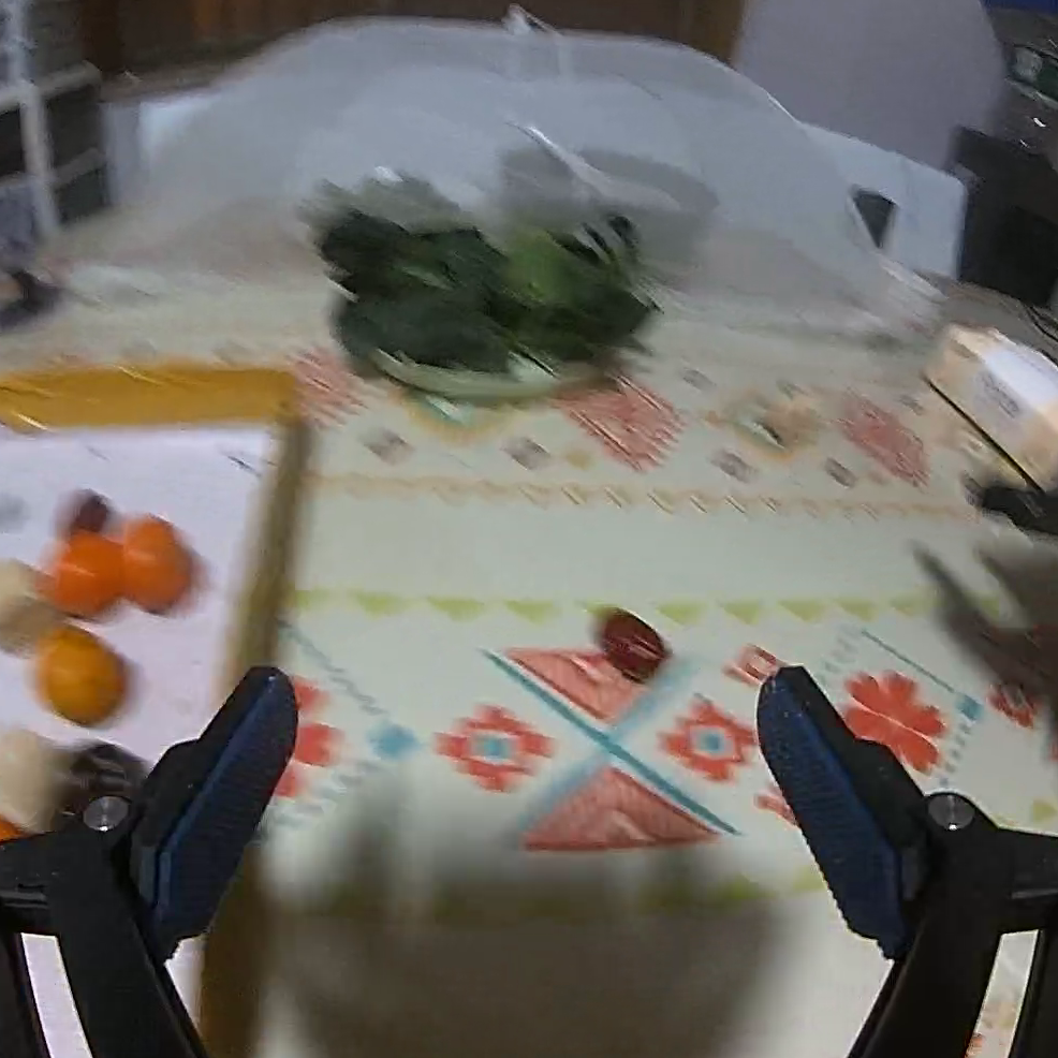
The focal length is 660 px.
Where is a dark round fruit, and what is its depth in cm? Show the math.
Pixel: (628, 640)
Edges: (602, 616), (656, 671)
Size in the image = sqrt((656 - 602)^2 + (671 - 616)^2) = 77 px
True size ≈ 2.9 cm
Distance = focal length * true size / size in the image = 660 * 2.9 / 77 = 24.9 cm
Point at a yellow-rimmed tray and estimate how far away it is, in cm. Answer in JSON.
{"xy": [115, 408], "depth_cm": 29.2}
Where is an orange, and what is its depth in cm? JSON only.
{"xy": [79, 674], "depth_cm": 17.6}
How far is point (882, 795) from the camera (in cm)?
7.4
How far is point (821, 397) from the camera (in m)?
0.421
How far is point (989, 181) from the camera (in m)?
1.189
